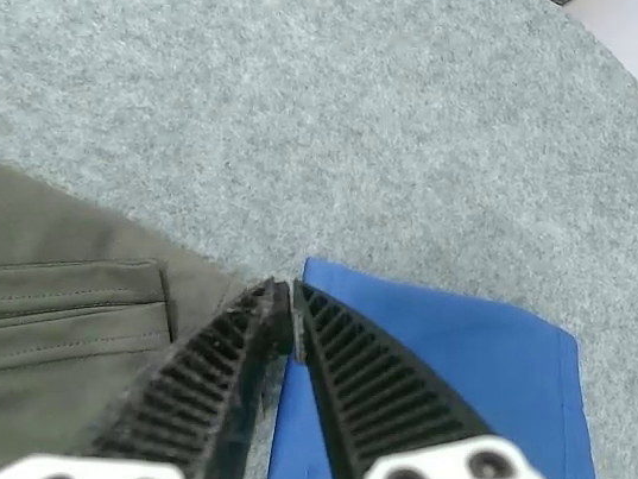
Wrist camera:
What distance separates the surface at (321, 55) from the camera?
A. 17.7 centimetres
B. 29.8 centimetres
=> B. 29.8 centimetres
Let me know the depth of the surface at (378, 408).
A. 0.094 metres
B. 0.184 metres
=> A. 0.094 metres
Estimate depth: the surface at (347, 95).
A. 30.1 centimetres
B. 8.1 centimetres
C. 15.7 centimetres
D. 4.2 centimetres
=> A. 30.1 centimetres
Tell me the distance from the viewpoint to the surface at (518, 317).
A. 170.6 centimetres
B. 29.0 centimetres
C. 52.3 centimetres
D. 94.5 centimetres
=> B. 29.0 centimetres
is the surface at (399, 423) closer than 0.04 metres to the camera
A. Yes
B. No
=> B. No
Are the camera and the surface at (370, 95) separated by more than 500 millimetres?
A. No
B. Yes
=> A. No
